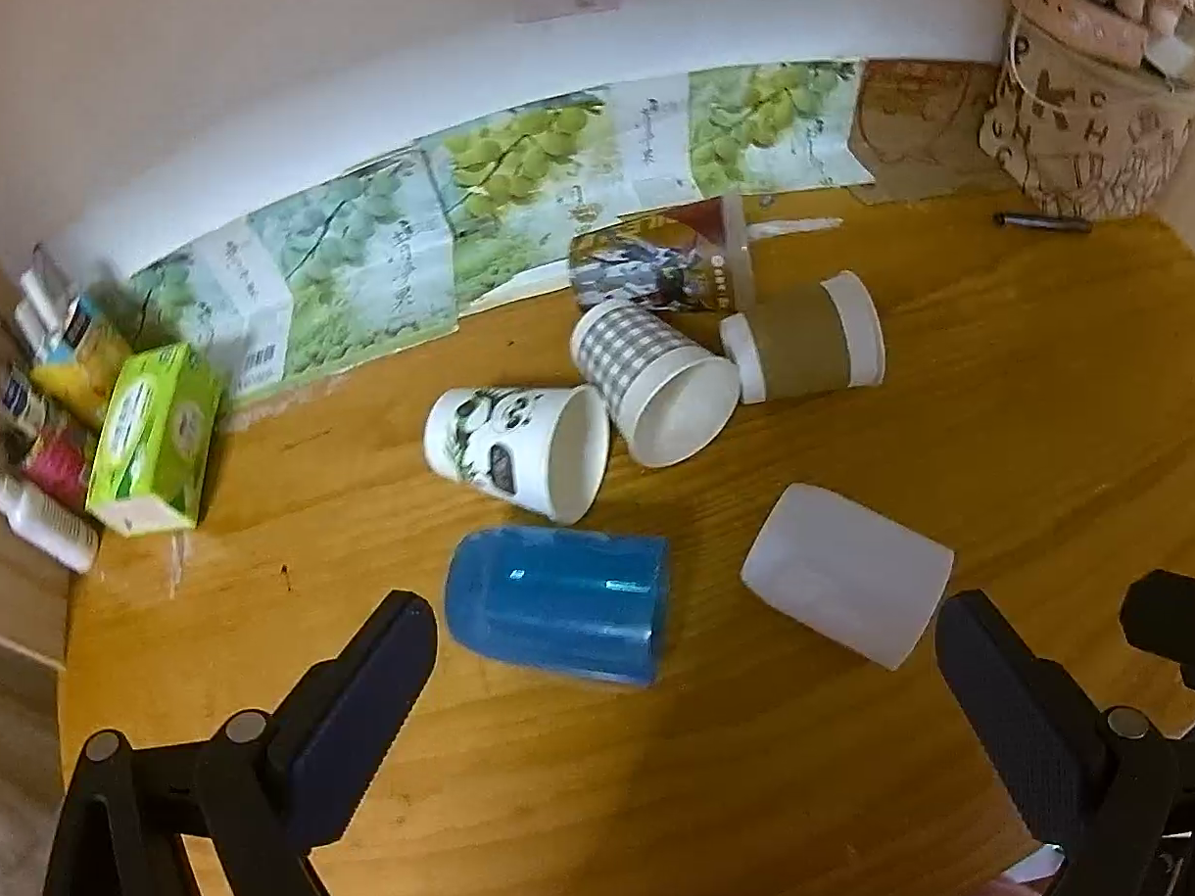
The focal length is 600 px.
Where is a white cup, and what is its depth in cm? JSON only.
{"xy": [828, 562], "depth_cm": 25.8}
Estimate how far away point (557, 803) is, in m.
0.242
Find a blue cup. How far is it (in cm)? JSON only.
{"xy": [572, 601], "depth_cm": 24.8}
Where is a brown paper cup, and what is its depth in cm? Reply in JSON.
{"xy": [817, 337], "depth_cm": 32.0}
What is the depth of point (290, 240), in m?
0.388
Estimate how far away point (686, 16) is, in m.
0.357
